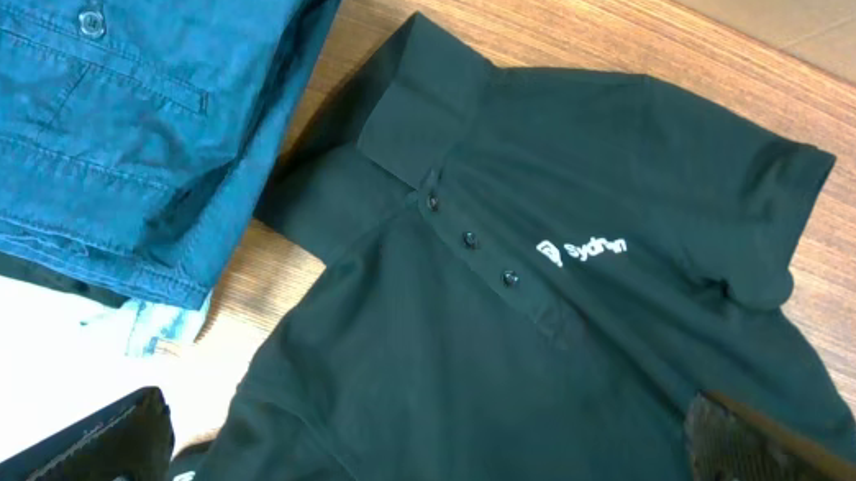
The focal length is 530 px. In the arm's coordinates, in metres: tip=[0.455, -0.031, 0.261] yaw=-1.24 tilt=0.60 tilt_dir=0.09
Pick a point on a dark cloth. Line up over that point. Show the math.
Dark cloth: pixel (476, 378)
Spot straight below the gripper: (366, 323)
Error right in the picture: about 0.075 m
Error up in the picture: about -0.037 m
Picture right, in the arm's axes = (cos(yaw), sin(yaw)) = (cos(-1.24), sin(-1.24)) = (0.325, -0.946)
Picture up, in the arm's axes = (-sin(yaw), cos(yaw)) = (0.946, 0.325)
Move = error right * picture right + error up * picture up = 0.075 * (0.325, -0.946) + (-0.037) * (0.946, 0.325) = (-0.011, -0.083) m
Goal = tip + move = (0.455, -0.031) + (-0.011, -0.083) = (0.444, -0.114) m
Length of the move = sqrt((-0.011)^2 + (-0.083)^2) = 0.084 m
Lined up before the move (within 0.02 m)? 0.084 >= 0.02, so no
